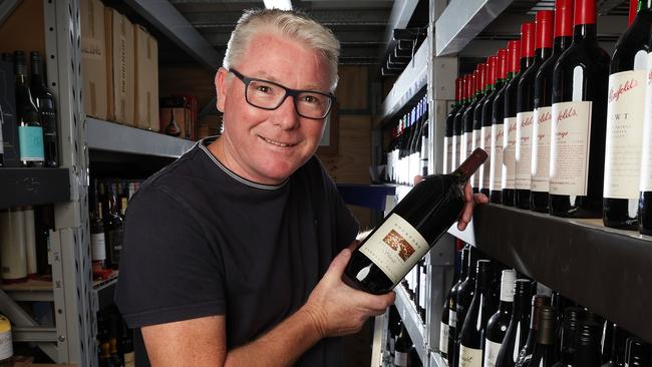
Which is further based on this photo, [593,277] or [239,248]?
[239,248]

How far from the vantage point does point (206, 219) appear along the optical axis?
37.0 inches

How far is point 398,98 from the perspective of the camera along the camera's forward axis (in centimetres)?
211

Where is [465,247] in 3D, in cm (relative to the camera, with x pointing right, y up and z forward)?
(43, -20, 140)

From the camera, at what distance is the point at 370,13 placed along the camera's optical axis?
2451mm

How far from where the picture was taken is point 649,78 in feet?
1.46

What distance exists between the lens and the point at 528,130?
77 centimetres

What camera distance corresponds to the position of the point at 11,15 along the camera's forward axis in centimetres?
149

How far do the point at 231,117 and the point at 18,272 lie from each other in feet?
3.56

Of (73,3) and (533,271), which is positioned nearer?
(533,271)

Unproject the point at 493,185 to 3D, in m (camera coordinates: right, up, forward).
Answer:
(0.35, 0.00, 0.94)

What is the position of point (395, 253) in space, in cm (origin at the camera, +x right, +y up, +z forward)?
(13, -13, 86)

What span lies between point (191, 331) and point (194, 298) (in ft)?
0.20

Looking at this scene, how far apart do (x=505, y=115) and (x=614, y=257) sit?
530 mm

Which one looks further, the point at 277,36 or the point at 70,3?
the point at 70,3

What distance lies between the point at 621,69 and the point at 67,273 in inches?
59.8

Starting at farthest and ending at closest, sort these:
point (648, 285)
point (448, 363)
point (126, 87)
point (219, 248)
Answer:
point (126, 87) → point (448, 363) → point (219, 248) → point (648, 285)

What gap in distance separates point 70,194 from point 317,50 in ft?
3.00

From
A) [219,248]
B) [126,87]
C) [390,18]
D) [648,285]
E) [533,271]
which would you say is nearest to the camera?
[648,285]

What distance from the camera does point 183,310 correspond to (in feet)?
2.73

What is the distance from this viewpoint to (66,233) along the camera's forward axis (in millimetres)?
1410

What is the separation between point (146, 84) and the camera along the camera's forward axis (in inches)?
88.0

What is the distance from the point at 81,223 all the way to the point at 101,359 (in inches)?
35.9
